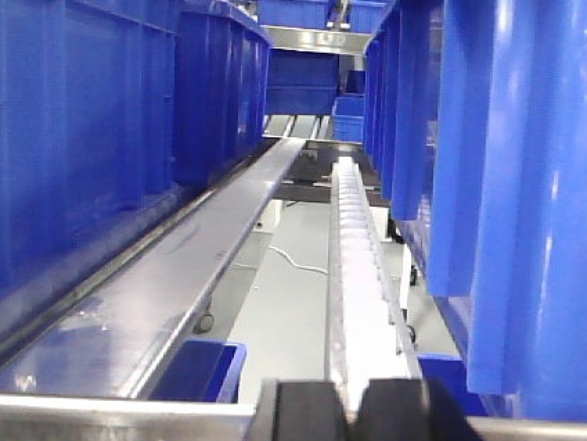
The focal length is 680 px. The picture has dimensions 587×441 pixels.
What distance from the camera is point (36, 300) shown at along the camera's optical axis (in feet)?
1.076

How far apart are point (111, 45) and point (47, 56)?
10.0 cm

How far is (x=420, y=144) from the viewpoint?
0.425 m

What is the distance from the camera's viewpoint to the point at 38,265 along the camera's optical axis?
337 mm

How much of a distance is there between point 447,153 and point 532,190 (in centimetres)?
9.1

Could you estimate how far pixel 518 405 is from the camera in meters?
0.207

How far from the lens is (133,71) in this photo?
1.523ft

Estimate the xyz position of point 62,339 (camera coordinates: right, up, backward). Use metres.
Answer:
(-0.088, -0.046, -0.273)

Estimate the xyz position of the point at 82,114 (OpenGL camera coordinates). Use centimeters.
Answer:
(-11.4, 5.7, -38.7)

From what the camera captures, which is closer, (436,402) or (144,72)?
(436,402)

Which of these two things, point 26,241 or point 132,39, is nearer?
point 26,241

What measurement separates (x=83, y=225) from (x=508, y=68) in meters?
0.271

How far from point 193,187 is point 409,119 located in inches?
10.10

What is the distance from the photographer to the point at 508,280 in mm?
218

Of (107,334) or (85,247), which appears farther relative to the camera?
(85,247)

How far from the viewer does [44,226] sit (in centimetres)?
34.4

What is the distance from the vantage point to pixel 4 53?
0.286 metres
